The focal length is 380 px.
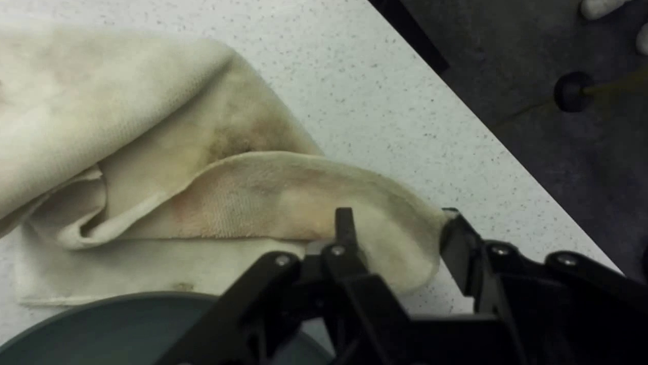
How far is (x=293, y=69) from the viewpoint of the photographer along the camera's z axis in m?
0.224

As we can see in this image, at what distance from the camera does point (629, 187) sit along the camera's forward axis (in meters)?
1.179

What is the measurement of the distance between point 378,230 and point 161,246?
0.126 metres

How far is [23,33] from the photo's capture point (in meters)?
0.202

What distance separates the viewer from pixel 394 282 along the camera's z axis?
204 millimetres

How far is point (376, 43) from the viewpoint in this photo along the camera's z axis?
0.227m

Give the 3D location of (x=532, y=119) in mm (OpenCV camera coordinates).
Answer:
(627, -189, 1126)

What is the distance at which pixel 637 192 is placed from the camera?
1183mm

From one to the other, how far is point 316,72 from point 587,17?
3.996ft

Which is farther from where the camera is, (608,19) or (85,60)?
(608,19)

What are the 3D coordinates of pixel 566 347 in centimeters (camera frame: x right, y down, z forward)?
(4.9, 3.3, 7.5)

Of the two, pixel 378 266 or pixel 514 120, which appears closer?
pixel 378 266

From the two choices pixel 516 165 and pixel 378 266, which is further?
pixel 516 165

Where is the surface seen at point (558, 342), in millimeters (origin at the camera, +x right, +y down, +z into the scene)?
(48, 33, 76)

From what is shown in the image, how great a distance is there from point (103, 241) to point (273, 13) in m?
0.158

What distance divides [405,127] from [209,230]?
5.27 inches

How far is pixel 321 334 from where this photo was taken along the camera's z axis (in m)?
0.240

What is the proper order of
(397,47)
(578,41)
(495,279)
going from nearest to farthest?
(495,279) < (397,47) < (578,41)

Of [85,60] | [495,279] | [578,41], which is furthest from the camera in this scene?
[578,41]

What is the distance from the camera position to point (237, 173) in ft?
0.667

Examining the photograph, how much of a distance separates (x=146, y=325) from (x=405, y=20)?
104.6 cm

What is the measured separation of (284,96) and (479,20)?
1.059 m

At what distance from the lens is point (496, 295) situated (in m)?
0.099
